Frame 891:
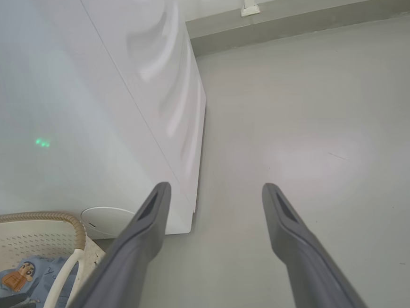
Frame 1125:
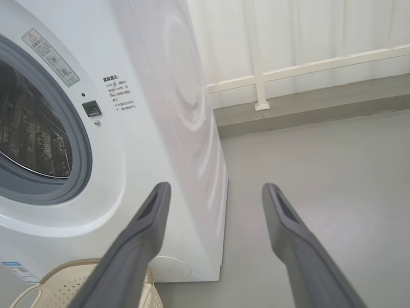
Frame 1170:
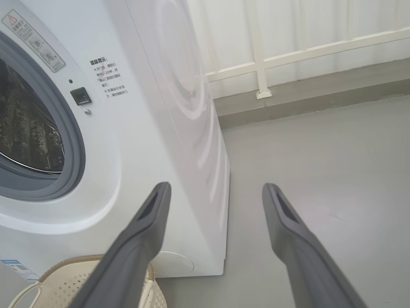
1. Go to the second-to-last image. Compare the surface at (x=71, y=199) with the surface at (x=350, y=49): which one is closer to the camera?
That's the surface at (x=71, y=199).
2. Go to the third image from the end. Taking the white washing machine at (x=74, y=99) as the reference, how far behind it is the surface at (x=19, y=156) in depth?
About 58 mm further away.
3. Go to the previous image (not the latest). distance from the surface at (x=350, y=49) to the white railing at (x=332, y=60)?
Straight line: 85 mm.
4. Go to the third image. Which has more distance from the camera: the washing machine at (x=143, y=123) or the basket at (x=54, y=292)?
The basket is the more distant one.
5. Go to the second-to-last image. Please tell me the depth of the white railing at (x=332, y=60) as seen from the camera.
About 1099 mm.
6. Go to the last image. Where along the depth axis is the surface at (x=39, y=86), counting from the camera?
Approximately 323 mm.
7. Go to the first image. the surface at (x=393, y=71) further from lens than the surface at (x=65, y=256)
yes
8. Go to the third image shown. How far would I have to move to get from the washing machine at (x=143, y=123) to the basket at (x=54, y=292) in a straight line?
Somewhere around 483 mm.
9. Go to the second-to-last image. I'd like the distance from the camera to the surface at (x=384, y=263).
I'd estimate 483 mm.
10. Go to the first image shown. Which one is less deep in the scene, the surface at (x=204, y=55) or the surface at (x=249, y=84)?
The nearer one is the surface at (x=249, y=84).
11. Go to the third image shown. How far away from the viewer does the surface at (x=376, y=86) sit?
About 974 mm from the camera.
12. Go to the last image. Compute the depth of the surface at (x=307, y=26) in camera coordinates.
Depth: 1062 mm.
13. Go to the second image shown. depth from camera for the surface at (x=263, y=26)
About 1105 mm.
